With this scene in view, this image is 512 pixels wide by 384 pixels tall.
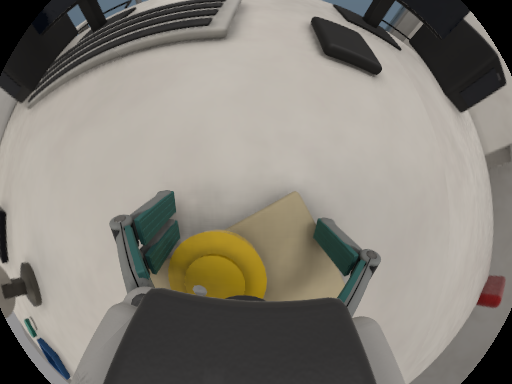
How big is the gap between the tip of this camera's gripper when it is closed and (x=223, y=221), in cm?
3.2

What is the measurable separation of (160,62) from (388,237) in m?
0.413

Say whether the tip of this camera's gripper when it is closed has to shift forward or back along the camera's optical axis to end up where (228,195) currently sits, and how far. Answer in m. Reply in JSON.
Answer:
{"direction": "forward", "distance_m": 0.025}

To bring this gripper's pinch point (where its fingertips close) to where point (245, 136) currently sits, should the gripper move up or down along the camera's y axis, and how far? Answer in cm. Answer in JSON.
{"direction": "up", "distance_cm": 8.1}

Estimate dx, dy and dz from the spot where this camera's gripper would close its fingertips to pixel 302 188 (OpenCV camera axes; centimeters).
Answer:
(5.2, -2.7, 3.3)

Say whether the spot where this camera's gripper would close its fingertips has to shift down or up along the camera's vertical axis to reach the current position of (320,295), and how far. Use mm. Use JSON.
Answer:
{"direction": "down", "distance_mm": 72}

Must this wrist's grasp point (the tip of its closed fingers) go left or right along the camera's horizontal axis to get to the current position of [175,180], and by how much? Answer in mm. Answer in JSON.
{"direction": "left", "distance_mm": 73}

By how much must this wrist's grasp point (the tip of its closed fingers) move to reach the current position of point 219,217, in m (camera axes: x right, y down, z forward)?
(-0.028, -0.001, 0.021)

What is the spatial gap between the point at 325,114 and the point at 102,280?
13.53 inches

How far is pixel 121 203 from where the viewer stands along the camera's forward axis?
0.143 meters

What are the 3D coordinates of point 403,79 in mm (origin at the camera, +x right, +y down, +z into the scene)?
(379, -289, 246)

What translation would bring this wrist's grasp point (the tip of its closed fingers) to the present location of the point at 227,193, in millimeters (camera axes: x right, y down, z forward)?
(-21, -23, 26)

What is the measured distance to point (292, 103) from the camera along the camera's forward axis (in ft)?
0.596

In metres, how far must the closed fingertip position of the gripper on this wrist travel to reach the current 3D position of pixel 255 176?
0.050

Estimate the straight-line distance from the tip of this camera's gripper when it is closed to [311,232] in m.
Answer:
0.055

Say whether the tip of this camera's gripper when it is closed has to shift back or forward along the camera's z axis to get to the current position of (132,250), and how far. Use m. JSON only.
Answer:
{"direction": "back", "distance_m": 0.076}

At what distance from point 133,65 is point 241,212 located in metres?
0.309

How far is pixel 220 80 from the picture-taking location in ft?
0.590

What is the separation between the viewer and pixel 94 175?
0.471 feet

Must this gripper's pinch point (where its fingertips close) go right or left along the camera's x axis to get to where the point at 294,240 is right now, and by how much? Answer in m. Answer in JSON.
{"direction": "right", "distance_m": 0.038}
